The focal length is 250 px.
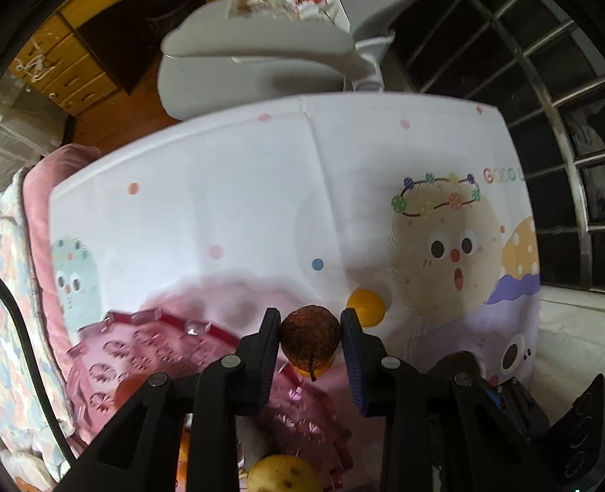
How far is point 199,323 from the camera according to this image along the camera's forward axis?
0.461 feet

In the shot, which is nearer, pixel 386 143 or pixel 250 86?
pixel 386 143

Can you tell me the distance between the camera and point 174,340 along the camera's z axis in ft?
0.534

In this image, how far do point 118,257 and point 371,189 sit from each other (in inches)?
10.32

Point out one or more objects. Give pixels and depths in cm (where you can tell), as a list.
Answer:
- grey chair (259, 63): 40.5 cm
- small brown wrinkled fruit (310, 332): 10.9 cm
- cartoon tablecloth (248, 191): 21.4 cm
- yellow spotted fruit (284, 479)
- pink tray (120, 359): 16.0 cm

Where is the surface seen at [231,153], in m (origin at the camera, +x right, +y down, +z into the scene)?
(-0.067, -0.087, 0.213)

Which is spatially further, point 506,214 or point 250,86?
point 250,86

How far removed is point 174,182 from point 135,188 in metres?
0.047

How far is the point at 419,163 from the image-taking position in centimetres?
23.1

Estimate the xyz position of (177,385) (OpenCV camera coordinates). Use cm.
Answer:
(-4.3, 4.7, 6.6)

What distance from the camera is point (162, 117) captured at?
0.846 meters

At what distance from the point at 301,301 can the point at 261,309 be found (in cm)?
3.7

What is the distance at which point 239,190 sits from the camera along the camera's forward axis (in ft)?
0.699

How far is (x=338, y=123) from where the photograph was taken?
223 mm

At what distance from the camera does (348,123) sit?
0.736 feet

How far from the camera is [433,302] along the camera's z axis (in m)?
0.228

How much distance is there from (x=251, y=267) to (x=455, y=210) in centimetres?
22.5

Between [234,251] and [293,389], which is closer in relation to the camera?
[293,389]
